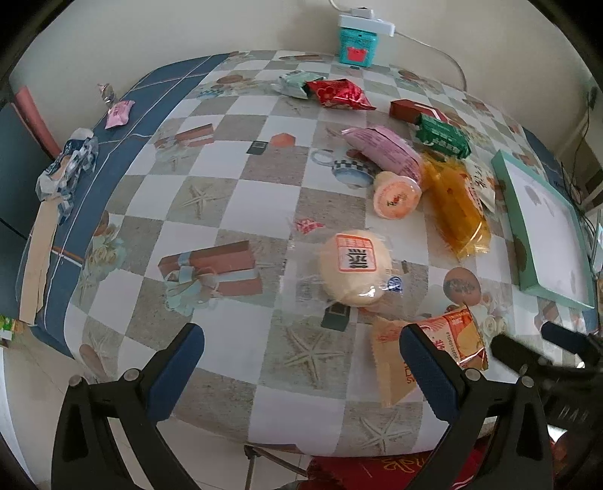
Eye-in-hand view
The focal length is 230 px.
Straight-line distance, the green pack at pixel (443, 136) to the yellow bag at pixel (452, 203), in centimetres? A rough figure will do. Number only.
10
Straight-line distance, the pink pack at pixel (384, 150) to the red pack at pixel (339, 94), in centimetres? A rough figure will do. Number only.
11
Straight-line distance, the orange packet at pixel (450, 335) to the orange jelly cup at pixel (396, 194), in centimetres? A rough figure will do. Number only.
13
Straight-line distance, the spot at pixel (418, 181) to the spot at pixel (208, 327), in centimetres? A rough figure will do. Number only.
23
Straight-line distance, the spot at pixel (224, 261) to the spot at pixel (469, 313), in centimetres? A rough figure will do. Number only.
21
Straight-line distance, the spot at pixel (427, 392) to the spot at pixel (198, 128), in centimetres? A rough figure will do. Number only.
36
